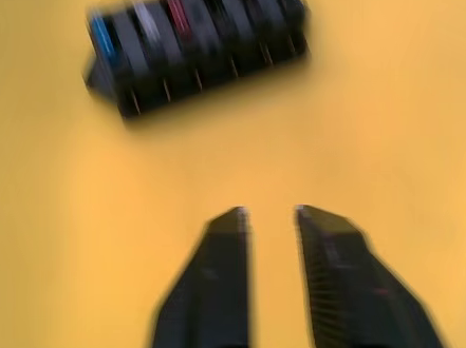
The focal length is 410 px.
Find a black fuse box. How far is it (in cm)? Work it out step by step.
Position in the image: (191, 39)
Edge pixels: (89, 72), (304, 5)
Apparent size = √((304 − 89)² + (72 − 5)²) = 225 px
True size ≈ 9.9 cm
Depth = focal length × true size ÷ apparent size = 410 × 9.9 ÷ 225 = 18.0 cm
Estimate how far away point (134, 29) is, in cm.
16.9
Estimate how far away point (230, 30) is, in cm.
16.9
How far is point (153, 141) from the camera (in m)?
0.185
